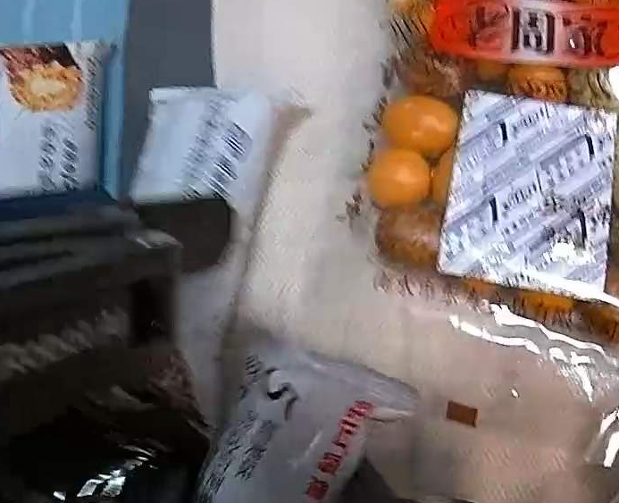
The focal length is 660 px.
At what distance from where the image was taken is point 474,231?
0.512 feet

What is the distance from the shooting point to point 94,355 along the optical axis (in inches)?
3.65

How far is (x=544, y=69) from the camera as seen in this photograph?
6.41 inches

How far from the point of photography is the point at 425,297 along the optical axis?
167mm

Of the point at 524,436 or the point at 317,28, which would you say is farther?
the point at 317,28

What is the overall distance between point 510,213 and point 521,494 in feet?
0.22

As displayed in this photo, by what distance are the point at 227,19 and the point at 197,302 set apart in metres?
0.10

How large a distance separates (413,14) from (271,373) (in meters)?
0.11

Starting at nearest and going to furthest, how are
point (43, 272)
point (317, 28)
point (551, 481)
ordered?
1. point (43, 272)
2. point (551, 481)
3. point (317, 28)

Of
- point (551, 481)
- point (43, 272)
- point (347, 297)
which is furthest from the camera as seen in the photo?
point (347, 297)

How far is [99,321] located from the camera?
3.65 inches

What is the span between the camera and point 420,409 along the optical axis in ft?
0.52

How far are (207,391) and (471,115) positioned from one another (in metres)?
0.10

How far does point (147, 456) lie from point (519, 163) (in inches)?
4.35

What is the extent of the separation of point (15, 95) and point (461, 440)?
6.58 inches

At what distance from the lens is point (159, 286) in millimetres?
103

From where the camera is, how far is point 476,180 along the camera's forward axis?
6.27 inches

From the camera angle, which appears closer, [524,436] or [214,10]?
[524,436]

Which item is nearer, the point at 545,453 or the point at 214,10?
the point at 545,453

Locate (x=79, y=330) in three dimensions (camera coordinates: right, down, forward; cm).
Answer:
(-3.2, 1.1, 8.9)

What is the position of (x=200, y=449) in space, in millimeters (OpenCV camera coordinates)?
(-25, 45, 146)

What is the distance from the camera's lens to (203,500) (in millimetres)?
140

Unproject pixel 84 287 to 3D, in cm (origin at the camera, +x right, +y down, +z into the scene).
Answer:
(-3.1, 0.5, 8.8)
